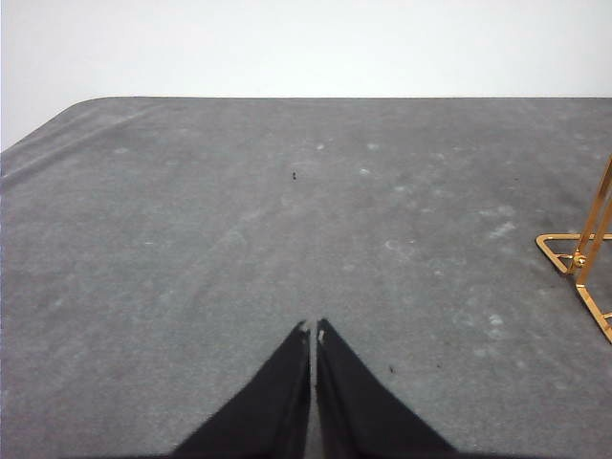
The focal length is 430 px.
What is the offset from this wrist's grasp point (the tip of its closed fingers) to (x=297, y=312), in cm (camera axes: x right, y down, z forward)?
(-1.2, 2.7, 17.4)

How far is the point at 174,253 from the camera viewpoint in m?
0.355

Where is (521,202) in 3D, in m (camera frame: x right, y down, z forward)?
(0.201, -0.027, 0.422)

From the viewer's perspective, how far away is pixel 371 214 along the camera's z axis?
40.5 centimetres

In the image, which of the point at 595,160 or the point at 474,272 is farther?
the point at 595,160

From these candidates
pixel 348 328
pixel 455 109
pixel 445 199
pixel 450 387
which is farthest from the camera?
pixel 455 109

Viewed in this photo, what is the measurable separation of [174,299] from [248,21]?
50.2 centimetres

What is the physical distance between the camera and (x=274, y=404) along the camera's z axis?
81mm

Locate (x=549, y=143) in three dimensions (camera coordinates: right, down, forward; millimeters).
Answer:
(293, -107, 543)

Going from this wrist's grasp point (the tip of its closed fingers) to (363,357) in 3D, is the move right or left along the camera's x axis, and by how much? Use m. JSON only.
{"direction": "right", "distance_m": 0.030}

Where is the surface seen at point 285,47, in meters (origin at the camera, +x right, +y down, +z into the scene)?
(-0.043, -0.283, 0.675)

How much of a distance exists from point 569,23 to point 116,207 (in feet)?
2.256

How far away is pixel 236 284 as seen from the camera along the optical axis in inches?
12.68

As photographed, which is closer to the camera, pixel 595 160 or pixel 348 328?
pixel 348 328

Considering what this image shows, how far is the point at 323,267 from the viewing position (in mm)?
339

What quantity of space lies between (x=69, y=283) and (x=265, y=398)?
29.8 centimetres

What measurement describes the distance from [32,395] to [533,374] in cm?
28.6

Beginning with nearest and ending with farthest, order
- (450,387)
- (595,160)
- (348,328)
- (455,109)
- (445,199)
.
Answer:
(450,387), (348,328), (445,199), (595,160), (455,109)

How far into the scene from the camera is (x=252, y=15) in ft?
2.137

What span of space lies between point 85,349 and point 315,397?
0.148 metres

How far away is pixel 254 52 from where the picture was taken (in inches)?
26.72

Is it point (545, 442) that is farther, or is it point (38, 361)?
point (38, 361)

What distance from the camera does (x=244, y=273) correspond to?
1.092ft

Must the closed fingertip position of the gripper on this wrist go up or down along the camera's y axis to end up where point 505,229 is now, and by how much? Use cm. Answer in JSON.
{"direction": "up", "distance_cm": 3.0}

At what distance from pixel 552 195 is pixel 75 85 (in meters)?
0.702

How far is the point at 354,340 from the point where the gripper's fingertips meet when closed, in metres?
0.160

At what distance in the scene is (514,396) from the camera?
0.242m
